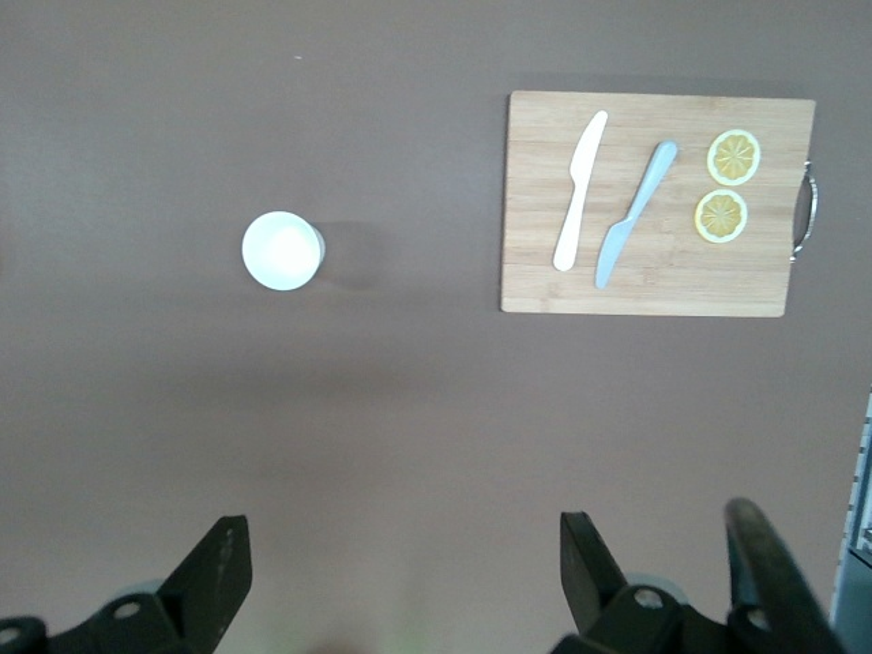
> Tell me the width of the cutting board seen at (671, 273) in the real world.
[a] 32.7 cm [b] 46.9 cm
a
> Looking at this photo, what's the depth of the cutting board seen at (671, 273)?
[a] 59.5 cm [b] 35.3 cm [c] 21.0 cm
a
